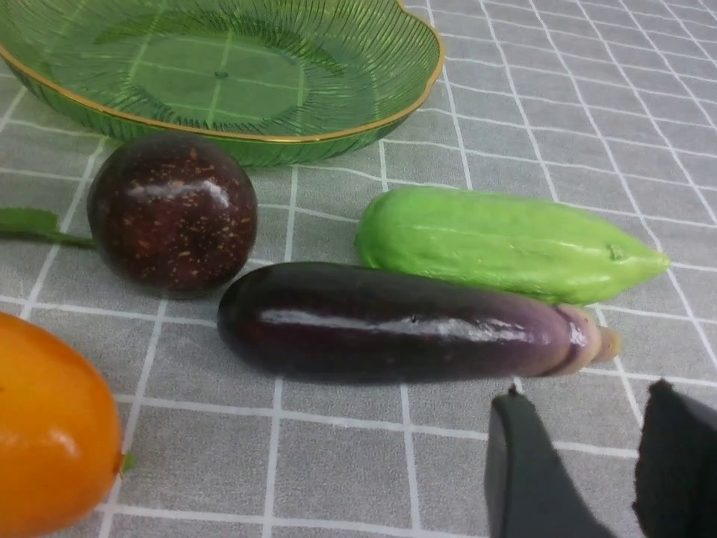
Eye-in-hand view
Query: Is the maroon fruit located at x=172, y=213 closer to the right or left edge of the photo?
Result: Left.
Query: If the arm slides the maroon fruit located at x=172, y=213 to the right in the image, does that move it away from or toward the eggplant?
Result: Toward.
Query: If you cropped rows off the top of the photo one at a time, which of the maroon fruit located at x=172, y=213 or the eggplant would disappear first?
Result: The maroon fruit.
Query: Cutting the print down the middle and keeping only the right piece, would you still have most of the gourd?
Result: Yes.
